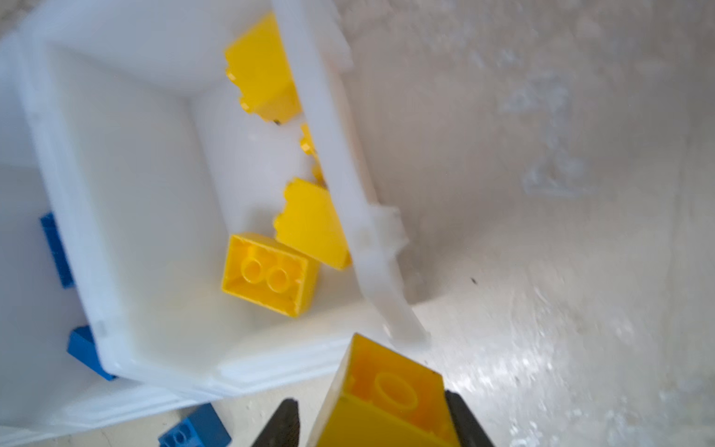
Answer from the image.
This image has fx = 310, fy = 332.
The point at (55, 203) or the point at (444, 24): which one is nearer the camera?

Should be the point at (55, 203).

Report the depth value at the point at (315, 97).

Around 0.105 m.

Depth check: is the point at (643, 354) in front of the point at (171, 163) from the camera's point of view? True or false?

True.

